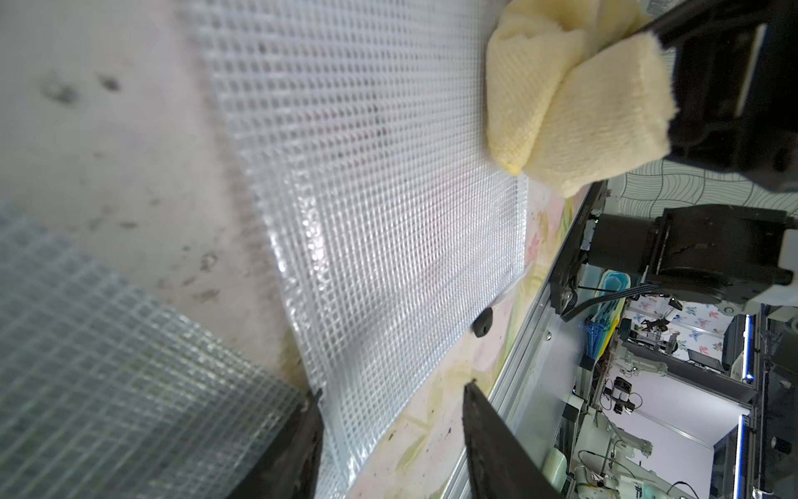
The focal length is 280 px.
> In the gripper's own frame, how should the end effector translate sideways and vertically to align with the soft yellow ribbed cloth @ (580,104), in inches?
Right: 2.8 in and up: 3.3 in.
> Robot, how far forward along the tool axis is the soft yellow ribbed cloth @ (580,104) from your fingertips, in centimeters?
5.4 cm.
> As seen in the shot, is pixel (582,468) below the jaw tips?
Yes.
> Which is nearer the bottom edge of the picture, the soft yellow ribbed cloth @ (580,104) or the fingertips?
The fingertips.
